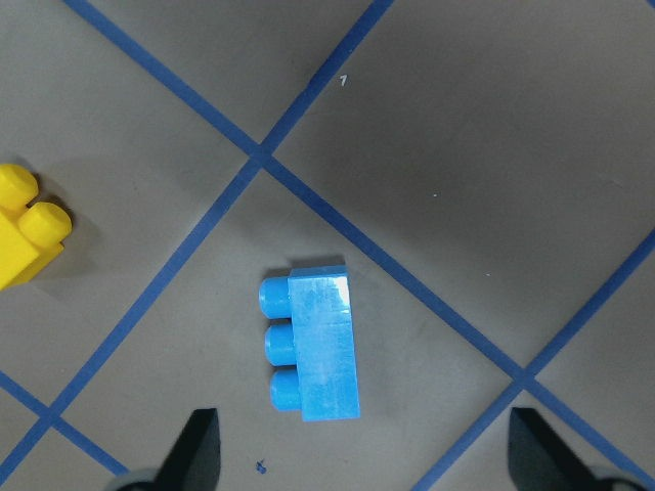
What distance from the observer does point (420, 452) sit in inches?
13.41

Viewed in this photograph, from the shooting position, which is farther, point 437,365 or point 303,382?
point 437,365

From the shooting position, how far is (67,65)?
0.303 m

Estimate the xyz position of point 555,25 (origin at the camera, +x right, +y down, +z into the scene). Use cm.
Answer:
(14.2, -14.1, 29.9)

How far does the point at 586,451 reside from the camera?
339 millimetres

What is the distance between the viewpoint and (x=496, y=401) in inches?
13.15

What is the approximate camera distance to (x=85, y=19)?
0.981 feet

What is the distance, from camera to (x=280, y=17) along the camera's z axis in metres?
0.299

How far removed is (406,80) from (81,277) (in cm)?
25.4

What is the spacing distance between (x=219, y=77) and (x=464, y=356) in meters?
0.248

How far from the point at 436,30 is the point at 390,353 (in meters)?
0.215

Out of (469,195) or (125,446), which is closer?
(469,195)

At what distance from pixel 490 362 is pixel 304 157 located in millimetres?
191

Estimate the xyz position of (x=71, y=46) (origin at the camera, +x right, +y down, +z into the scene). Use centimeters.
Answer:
(-16.5, -12.8, 30.1)

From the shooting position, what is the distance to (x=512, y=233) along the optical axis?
31.7 cm

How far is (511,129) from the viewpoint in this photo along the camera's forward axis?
30.8 centimetres

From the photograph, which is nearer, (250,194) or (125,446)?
(250,194)

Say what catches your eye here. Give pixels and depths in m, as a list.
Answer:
- blue brick (312,342): 0.297 m
- yellow brick (26,229): 0.292 m
